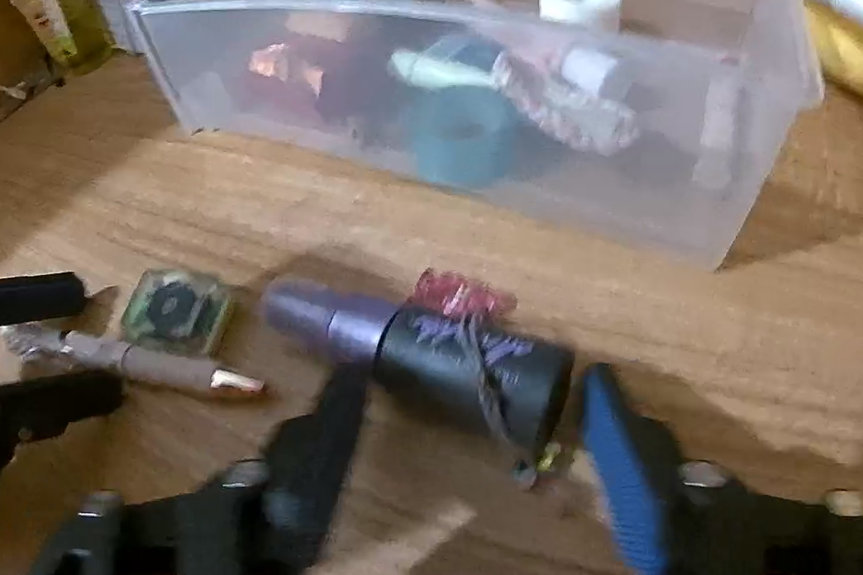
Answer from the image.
If the tape roll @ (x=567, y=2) were pushed sideways toward the image's middle, would it go left or right?
Answer: left
With a barrier placed midway between the purple cap @ (x=337, y=326) and the tape roll, which side of it in the image, right or left, would the arm reach to grab the purple cap @ (x=337, y=326)?
Answer: left
If the tape roll and the purple cap @ (x=337, y=326) were slid sideways until both sat on one line of sight from the camera, which would be hidden behind the other, the tape roll or the purple cap @ (x=337, y=326)?
Answer: the tape roll
For someone behind the camera facing the same way, is the yellow-green bottle @ (x=80, y=43) on their left-hand side?
Answer: yes
If this photo were flipped left to right, would the purple cap @ (x=337, y=326) appear to the right or left of the yellow-green bottle @ (x=80, y=43)?
Answer: left
If the picture were mirrored top-to-bottom, would the purple cap @ (x=337, y=326) then sit nearer the bottom edge than the tape roll?
Answer: no
